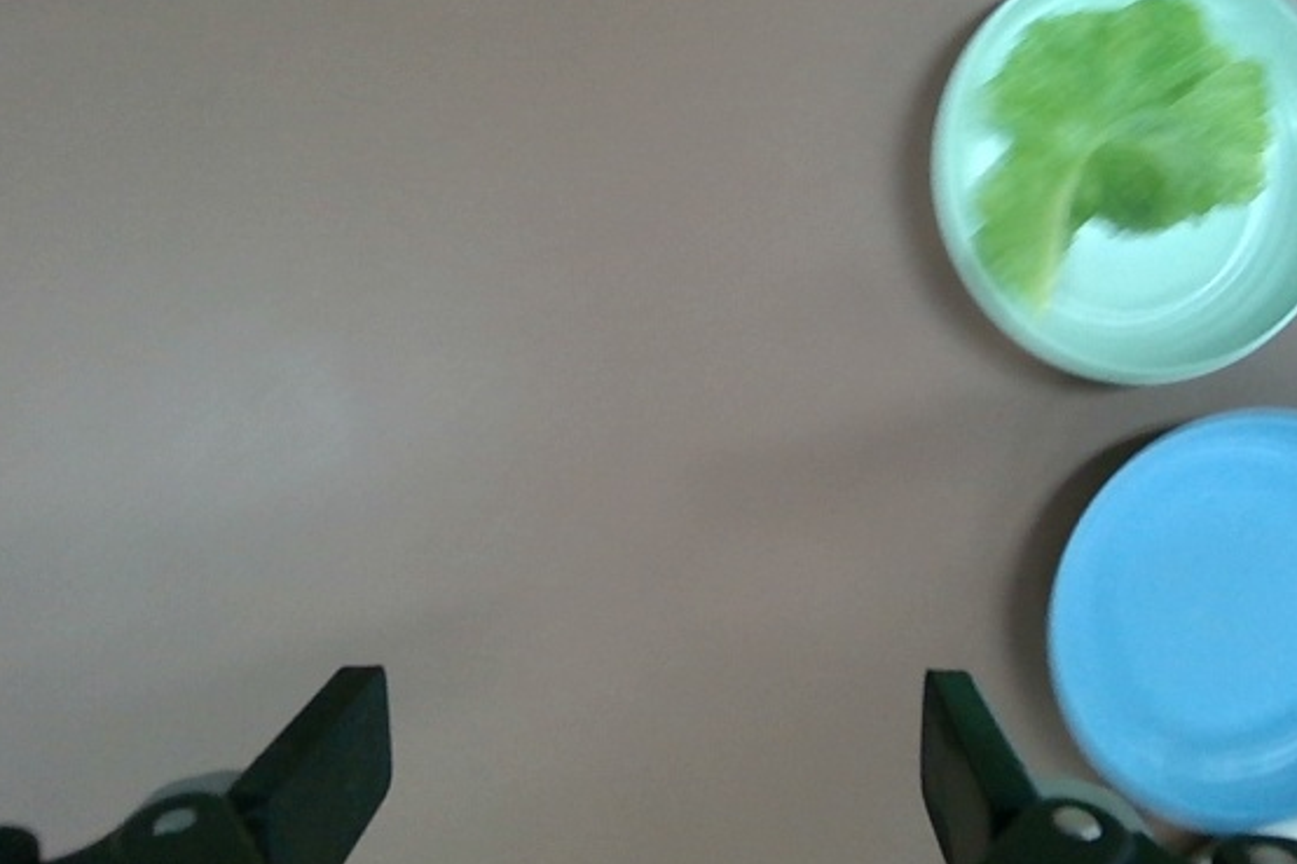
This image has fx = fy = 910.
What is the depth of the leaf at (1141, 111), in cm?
44.0
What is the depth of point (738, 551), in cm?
43.8
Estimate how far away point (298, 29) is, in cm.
41.6
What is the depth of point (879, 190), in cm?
43.4
